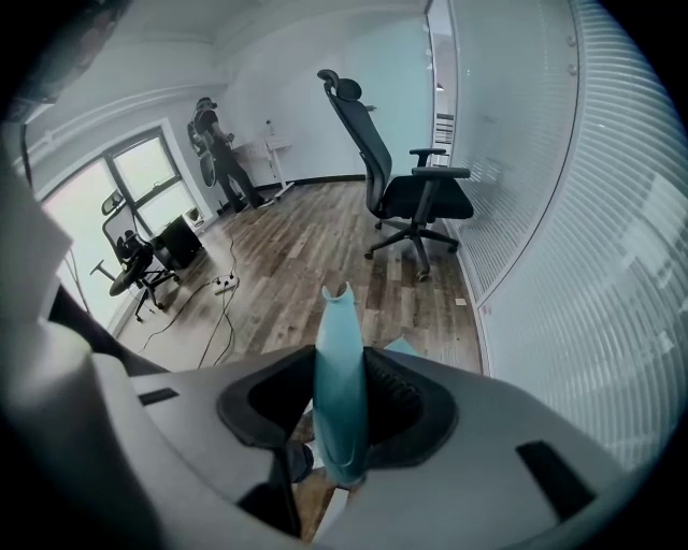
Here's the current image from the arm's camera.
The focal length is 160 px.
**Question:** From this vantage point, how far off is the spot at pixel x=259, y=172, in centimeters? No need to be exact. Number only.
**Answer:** 261

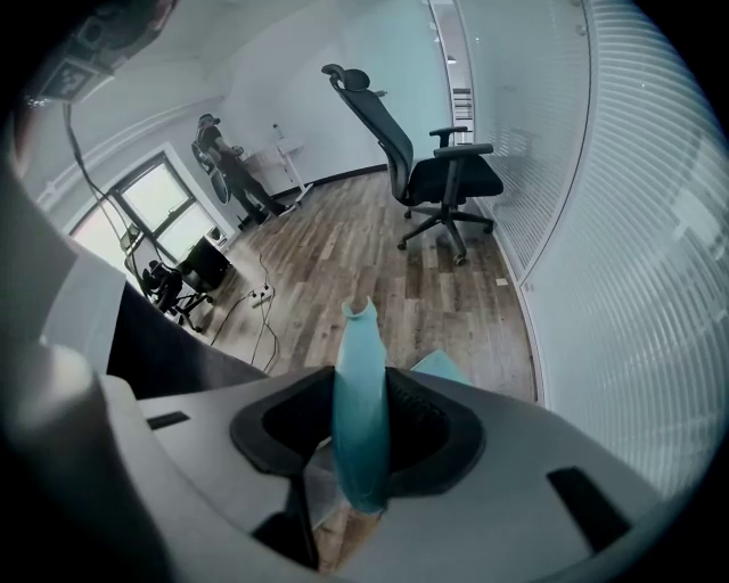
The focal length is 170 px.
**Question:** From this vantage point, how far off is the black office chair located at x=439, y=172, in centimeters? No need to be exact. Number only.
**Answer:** 81

